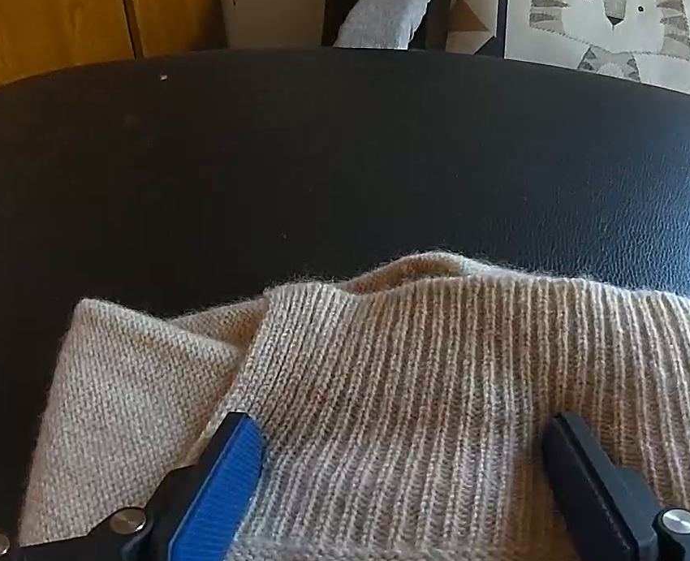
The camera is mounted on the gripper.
### Compute the depth of pixel [71, 496] in camera coordinates. Measure in cm. Just the number.
10.1

### From the camera's point of view, is pixel [66, 119] or pixel [345, 412] farther away?
pixel [66, 119]

### distance camera pixel [283, 393]
Measure in cm. Just the number.
11.9

### For this image, determine the depth of pixel [521, 409]. Measure in cm. Just the number.
10.7

### From this vantage point, how far off is pixel [220, 110] (cm)? Just the number.
28.4

### I want to know how far pixel [242, 183] is from the camera. Measure in cm. Just the number.
22.6

### how far apart pixel [71, 496] and pixel [345, 412]
Measure in cm. Just the number.
7.2

